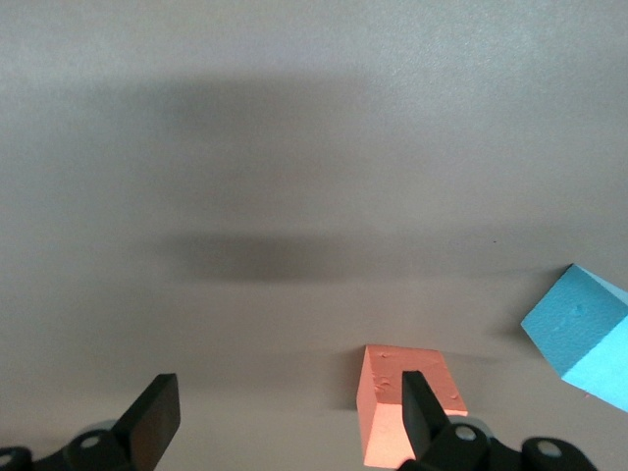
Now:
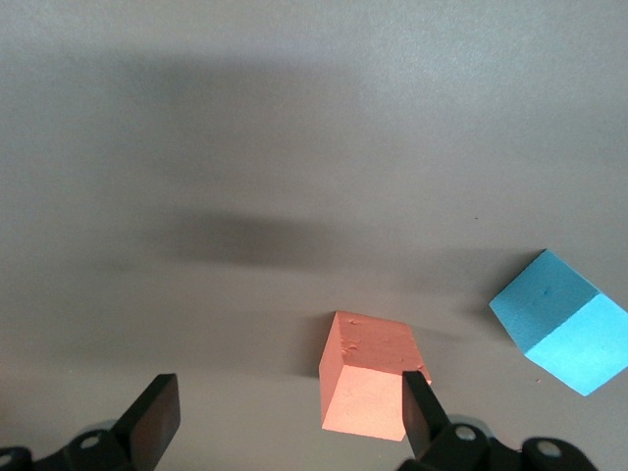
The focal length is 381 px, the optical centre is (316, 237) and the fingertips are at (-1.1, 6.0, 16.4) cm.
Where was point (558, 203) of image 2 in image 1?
[579, 217]
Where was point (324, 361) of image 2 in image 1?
[360, 395]
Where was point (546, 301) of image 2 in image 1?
[578, 320]
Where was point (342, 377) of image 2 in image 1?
[378, 414]
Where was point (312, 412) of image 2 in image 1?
[355, 445]
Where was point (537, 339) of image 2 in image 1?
[573, 361]
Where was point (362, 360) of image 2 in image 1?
[395, 395]
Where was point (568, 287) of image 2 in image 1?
[600, 304]
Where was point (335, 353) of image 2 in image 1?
[368, 390]
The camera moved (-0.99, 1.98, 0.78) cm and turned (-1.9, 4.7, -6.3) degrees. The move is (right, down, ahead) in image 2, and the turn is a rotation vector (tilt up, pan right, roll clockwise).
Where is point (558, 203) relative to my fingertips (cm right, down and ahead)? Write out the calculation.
In image 1: (579, 217)
Lens distortion: small
With the camera's turn undone = (579, 217) rotated by (1.9, -4.7, 6.3) degrees = (537, 232)
Parallax in y = 232 − 203 = 29 px
Pixels from centre = 232 − 237 = -5 px
Depth = (focal length × move down − pixels from centre × move ahead) ÷ parallax = (381 × 1.98 − (-5) × 0.78) ÷ 29 = (754.38 − (-3.9)) ÷ 29 = 758.28 ÷ 29 = 26.1 cm
Right of the camera ≈ 16.8 cm
Down from the camera ≈ -2.3 cm
From the fingertips = (right, down, depth) − fingertips = (16.8, -2.3, 26.1) − (-1.1, 6.0, 16.4) = (17.9, -8.3, 9.7) cm
Would the fingertips close on that exact spot? no
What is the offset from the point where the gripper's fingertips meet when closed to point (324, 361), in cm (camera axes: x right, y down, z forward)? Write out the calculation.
In image 1: (360, 395)
Lens distortion: small
With the camera's turn undone = (360, 395) rotated by (1.9, -4.7, 6.3) degrees = (312, 382)
Parallax in y = 382 − 361 = 21 px
Pixels from centre = 382 − 237 = 145 px
Depth = (focal length × move down − pixels from centre × move ahead) ÷ parallax = (381 × 1.98 − 145 × 0.78) ÷ 21 = (754.38 − 113.1) ÷ 21 = 641.28 ÷ 21 = 30.5 cm
Right of the camera = (x − centre x) × depth ÷ focal length = (324 − 316) × 30.5 ÷ 381 = 0.6 cm
Down from the camera = (y − centre y) × depth ÷ focal length = (361 − 237) × 30.5 ÷ 381 = 9.9 cm
From the fingertips = (right, down, depth) − fingertips = (0.6, 9.9, 30.5) − (-1.1, 6.0, 16.4) = (1.7, 3.9, 14.1) cm
Would the fingertips close on that exact spot? no
